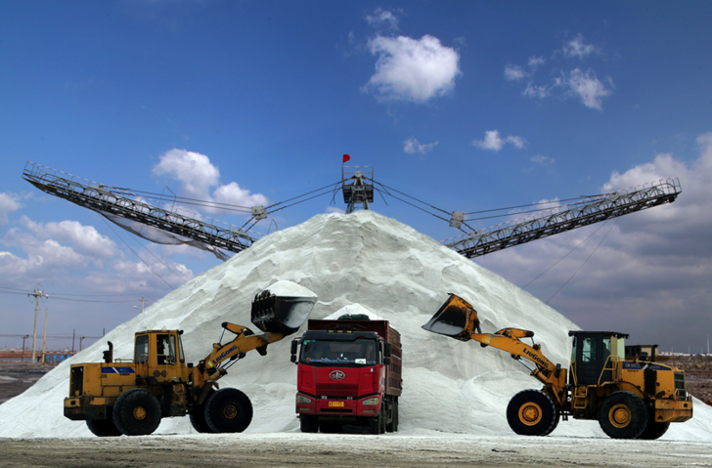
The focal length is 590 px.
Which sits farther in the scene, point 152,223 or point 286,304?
point 152,223

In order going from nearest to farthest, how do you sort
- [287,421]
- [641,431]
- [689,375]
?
[641,431]
[287,421]
[689,375]

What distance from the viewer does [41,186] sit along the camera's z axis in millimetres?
36375

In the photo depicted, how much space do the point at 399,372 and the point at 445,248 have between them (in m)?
13.6

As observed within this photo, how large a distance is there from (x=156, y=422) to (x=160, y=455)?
16.5 feet

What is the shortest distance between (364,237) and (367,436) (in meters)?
15.4

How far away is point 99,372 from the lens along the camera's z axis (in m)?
13.7

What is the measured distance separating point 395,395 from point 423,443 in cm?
505

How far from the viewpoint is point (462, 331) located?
1645 centimetres

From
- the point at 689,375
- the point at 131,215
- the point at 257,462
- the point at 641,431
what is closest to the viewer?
the point at 257,462

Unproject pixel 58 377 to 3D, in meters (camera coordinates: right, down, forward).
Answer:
(-12.90, 6.23, 25.39)

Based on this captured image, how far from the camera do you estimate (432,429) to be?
17234 millimetres

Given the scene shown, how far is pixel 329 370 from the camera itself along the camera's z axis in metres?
13.9

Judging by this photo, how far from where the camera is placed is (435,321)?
16.8 m

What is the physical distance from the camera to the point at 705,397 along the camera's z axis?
36594 millimetres

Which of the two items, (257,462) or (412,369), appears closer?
(257,462)

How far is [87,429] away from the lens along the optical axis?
18031mm

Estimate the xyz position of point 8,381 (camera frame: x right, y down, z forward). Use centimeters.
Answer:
(-2570, 1092, 4331)

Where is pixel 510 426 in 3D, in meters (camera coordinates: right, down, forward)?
(4.21, 5.26, 16.00)

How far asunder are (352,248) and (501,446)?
16.2 metres

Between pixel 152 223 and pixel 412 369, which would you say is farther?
pixel 152 223

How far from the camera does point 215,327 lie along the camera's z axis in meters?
23.1

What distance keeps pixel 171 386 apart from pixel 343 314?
667 centimetres
